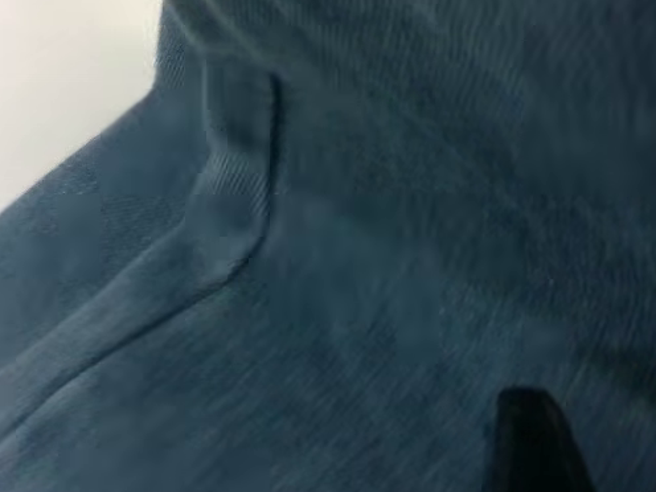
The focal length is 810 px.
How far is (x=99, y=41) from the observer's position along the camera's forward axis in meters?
0.242

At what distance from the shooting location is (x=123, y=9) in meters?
0.247

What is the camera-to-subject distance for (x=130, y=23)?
0.803 feet

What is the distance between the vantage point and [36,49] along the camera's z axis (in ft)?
0.794

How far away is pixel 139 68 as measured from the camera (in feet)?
0.776
